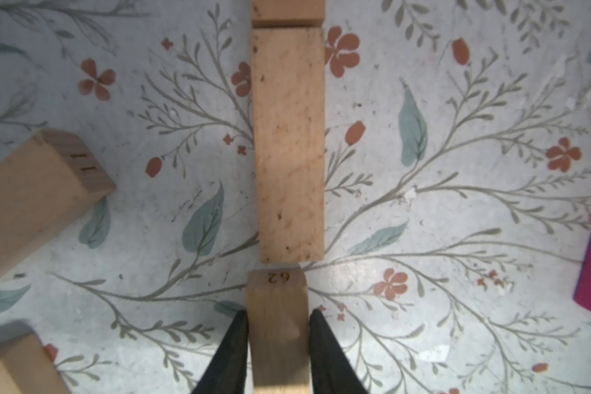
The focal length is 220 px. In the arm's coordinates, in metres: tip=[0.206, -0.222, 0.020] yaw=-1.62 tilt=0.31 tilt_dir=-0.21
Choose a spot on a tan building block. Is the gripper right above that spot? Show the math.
Tan building block: pixel (278, 334)
Going straight down, the gripper lands at: (277, 320)
Gap right in the picture ~ 0.000 m
Gap up in the picture ~ 0.004 m
Picture right, in the arm's axes = (cos(yaw), sin(yaw)) = (cos(-1.62), sin(-1.62)) = (-0.049, -0.999)
Picture up, in the arm's axes = (-sin(yaw), cos(yaw)) = (0.999, -0.049)
Move = gap right * picture right + gap up * picture up = 0.000 * (-0.049, -0.999) + 0.004 * (0.999, -0.049) = (0.004, 0.000) m
New position = tip + move = (0.206, -0.222) + (0.004, 0.000) = (0.210, -0.222) m
Length of the move = sqrt(0.004**2 + 0.000**2) = 0.004 m
Lined up (within 0.02 m)? 0.004 < 0.02, so yes
